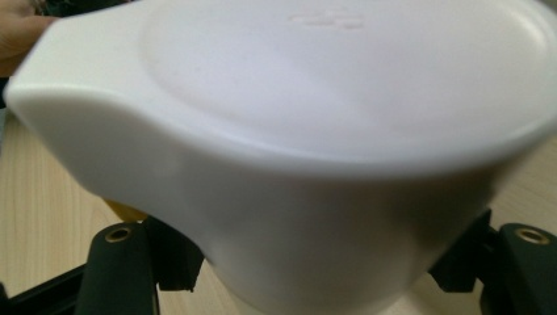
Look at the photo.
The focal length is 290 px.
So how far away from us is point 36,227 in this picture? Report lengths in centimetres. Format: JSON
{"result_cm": 21.9}
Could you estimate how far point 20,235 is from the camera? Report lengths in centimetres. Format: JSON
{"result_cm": 21.5}
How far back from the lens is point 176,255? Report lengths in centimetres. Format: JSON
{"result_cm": 7.3}
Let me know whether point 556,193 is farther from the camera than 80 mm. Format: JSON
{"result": true}
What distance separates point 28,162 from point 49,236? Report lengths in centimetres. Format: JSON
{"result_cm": 9.7}
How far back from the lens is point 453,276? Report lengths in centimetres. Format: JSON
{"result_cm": 7.5}
